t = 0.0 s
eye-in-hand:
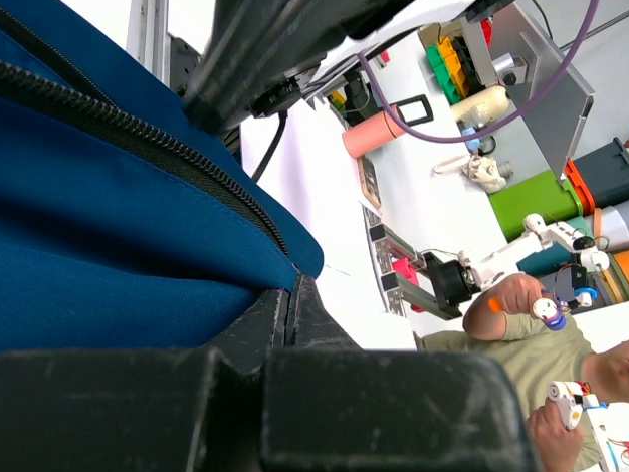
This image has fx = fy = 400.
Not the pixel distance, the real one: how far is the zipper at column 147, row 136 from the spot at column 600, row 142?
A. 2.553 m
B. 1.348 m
A
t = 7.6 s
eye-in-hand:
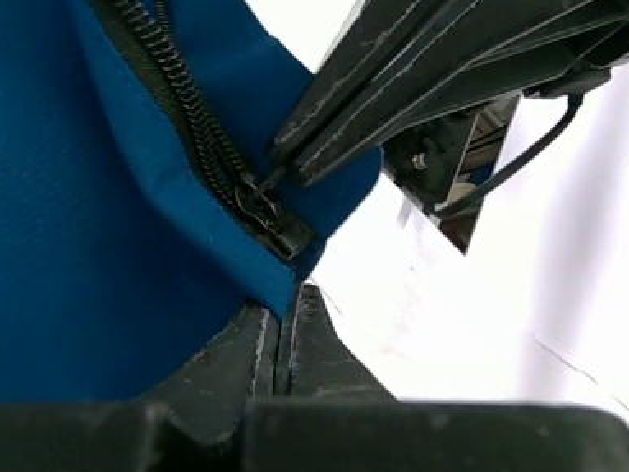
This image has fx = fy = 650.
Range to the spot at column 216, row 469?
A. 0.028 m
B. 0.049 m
B
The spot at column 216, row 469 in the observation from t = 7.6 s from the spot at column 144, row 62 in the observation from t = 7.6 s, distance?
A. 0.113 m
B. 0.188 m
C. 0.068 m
A
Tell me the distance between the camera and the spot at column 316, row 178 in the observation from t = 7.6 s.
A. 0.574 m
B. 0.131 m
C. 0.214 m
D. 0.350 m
B
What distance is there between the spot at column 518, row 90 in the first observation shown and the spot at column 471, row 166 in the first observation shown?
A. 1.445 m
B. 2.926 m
A
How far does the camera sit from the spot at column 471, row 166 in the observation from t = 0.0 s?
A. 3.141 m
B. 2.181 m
B
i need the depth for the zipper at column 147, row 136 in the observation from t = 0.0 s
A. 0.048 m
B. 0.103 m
B
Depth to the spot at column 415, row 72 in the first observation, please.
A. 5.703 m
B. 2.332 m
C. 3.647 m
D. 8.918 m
B
